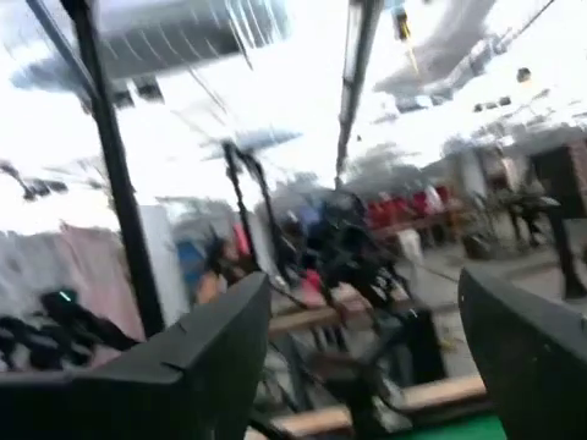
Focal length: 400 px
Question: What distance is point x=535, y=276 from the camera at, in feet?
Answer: About 13 ft.

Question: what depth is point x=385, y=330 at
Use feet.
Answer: About 3 ft.

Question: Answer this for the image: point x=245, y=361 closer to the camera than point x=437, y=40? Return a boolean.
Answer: True

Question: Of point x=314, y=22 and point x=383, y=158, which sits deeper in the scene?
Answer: Point x=383, y=158.

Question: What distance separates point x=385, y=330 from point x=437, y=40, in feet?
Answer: About 9 ft.

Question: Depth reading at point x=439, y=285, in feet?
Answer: About 13 ft.

